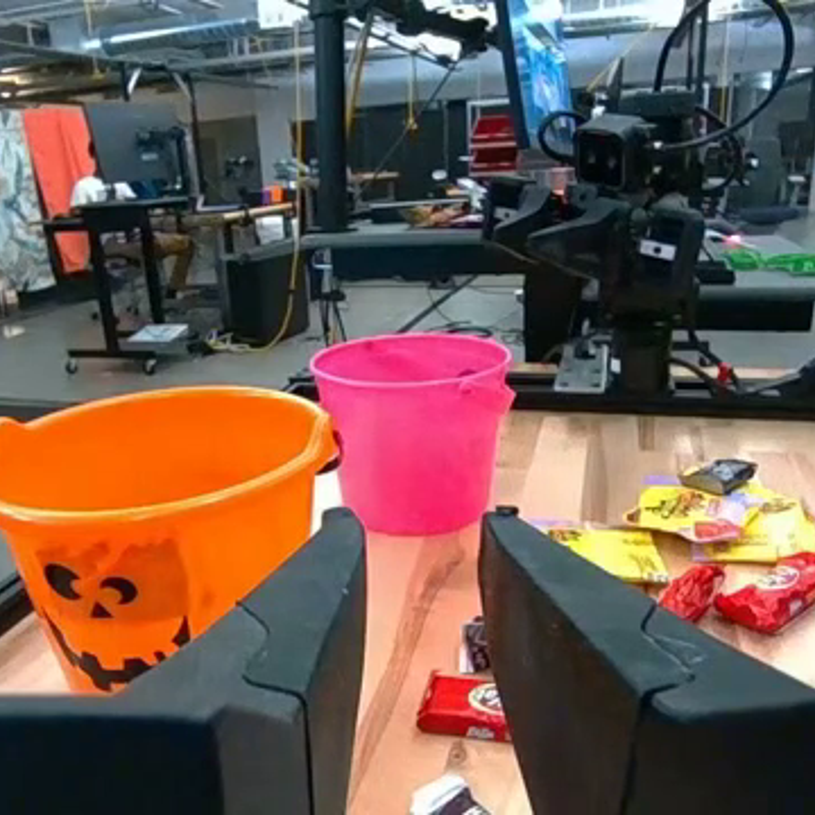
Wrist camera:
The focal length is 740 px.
<question>Tell me how to nudge the arm so it's aiming right at the red candy bar seen at (770, 601).</question>
<answer>20.9 centimeters to the right and 17.0 centimeters down.</answer>
<question>How far forward is the red candy bar seen at (770, 601), measured from the fingertips along where the gripper points?</question>
<answer>Approx. 23.5 centimeters.</answer>
